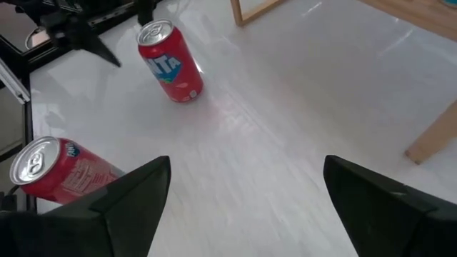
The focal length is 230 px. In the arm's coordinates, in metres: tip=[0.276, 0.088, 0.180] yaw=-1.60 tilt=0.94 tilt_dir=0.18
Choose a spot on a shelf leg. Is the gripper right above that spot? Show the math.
Shelf leg: at (428, 143)
Going straight down, the gripper lands at: (284, 229)
Error right in the image ≈ 0.164 m
Error up in the image ≈ 0.076 m
Image right, in the arm's axes = (cos(yaw), sin(yaw)) = (cos(-1.60), sin(-1.60)) = (-0.029, -1.000)
Image up, in the arm's axes = (-sin(yaw), cos(yaw)) = (1.000, -0.029)
Move = error right × image right + error up × image up = 0.164 × (-0.029, -1.000) + 0.076 × (1.000, -0.029) = (0.071, -0.166) m
Goal = tip + move = (0.276, 0.088) + (0.071, -0.166) = (0.347, -0.078) m
Length of the move = √(0.071² + (-0.166)²) = 0.181 m
Lined up (within 0.02 m)? 0.181 ≥ 0.02, so no
